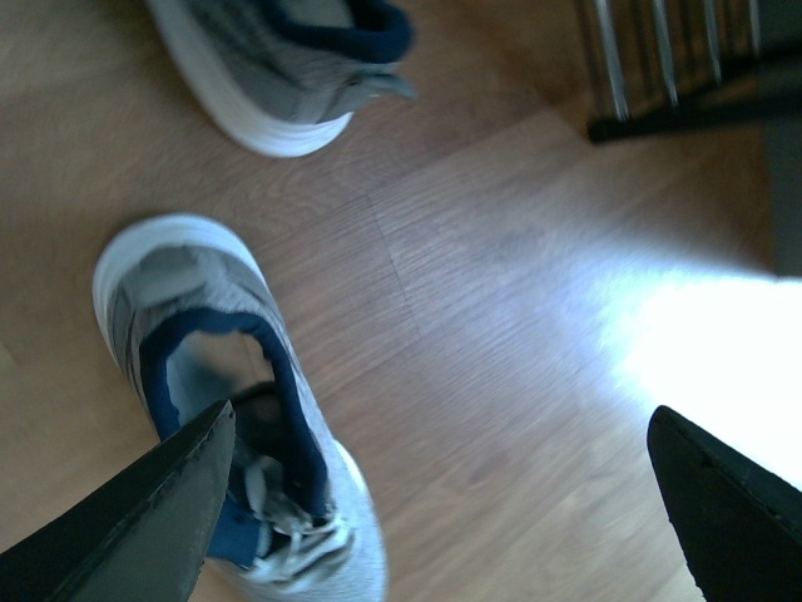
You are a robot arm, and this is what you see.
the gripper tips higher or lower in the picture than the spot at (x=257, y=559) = higher
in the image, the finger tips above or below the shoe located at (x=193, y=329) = below
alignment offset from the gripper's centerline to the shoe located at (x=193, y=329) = 9.0 cm to the left and 3.5 cm down
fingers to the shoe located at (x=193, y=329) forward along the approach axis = 8.8 cm
